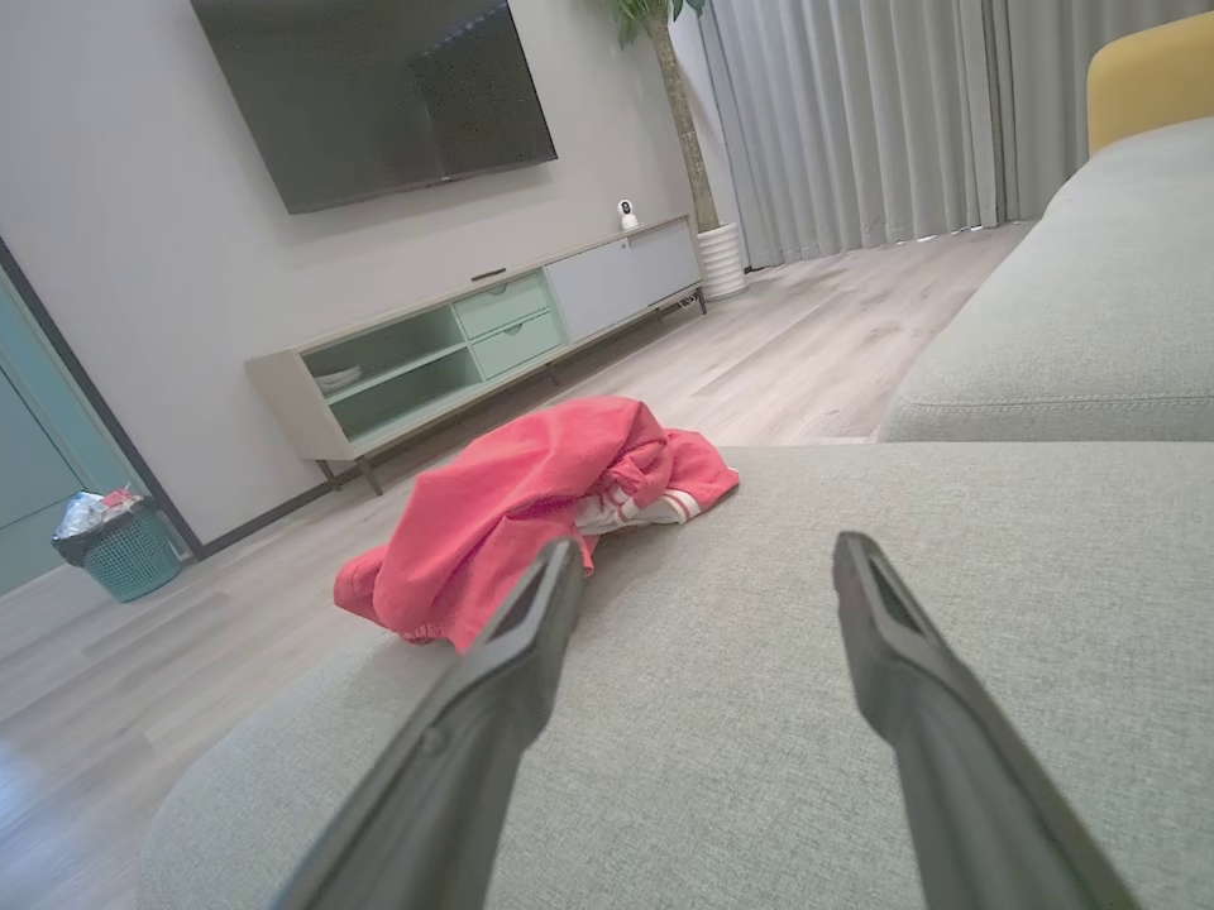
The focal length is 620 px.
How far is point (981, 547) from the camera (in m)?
0.299
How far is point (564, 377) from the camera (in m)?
2.829
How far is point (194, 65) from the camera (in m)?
1.804
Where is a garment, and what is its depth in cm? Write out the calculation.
Pixel: (582, 472)
Opposite edges: (356, 612), (666, 430)
Size in pixels = sqrt((666 - 356)^2 + (612 - 430)^2) = 359 px
Real size: about 22.5 cm
Distance = focal length * real size / size in pixels = 620 * 22.5 / 359 = 38.9 cm
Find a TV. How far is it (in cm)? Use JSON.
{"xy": [380, 84], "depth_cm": 214.4}
